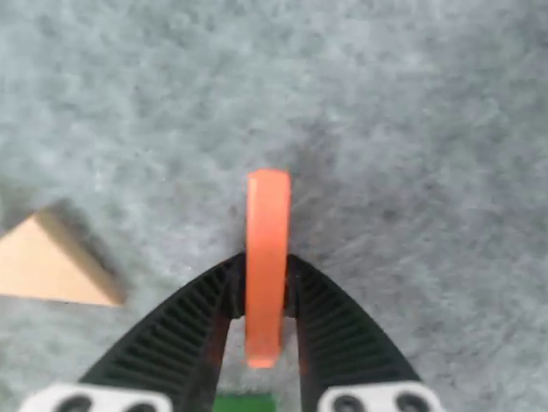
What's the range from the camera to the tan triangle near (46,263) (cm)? 10.7 centimeters.
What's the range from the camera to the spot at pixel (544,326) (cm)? 13.3 centimeters.
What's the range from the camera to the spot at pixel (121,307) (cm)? 12.3 centimeters.
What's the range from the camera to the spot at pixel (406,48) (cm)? 10.1 centimeters.
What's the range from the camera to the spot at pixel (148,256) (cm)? 11.8 centimeters.
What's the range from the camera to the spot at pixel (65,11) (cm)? 9.3 centimeters.
